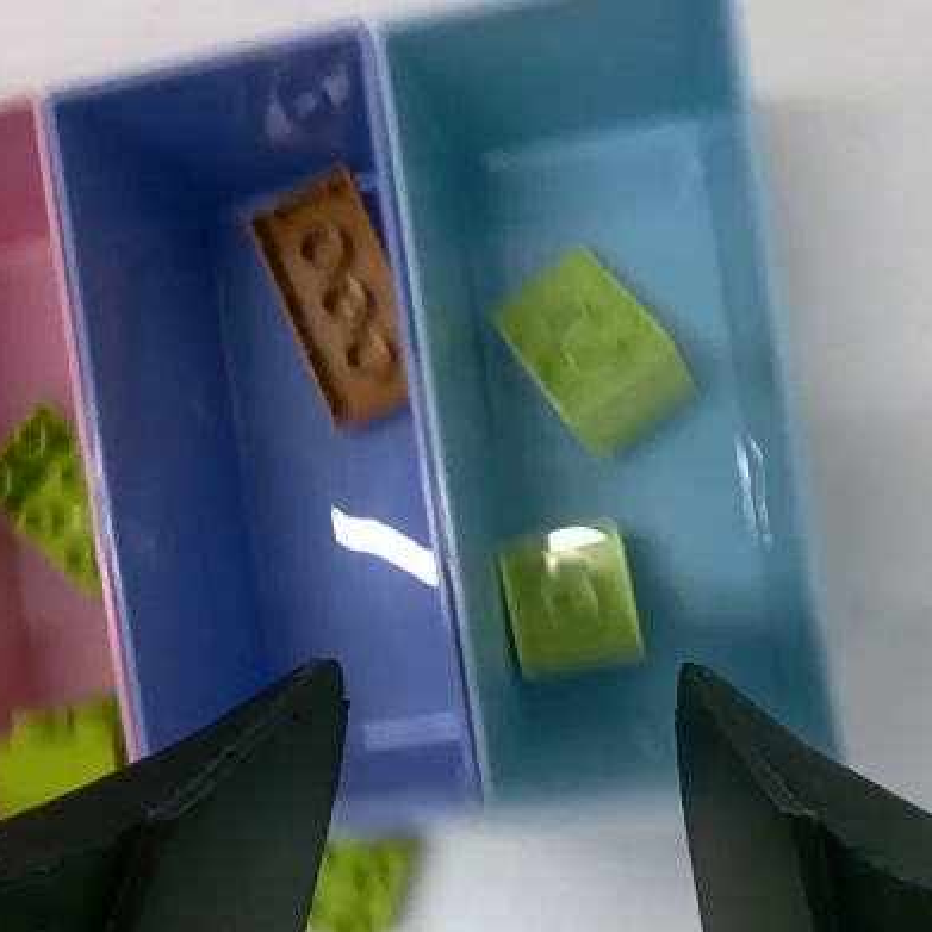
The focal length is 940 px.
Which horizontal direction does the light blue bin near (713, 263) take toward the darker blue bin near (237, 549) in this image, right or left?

left

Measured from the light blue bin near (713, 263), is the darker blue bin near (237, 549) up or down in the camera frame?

down

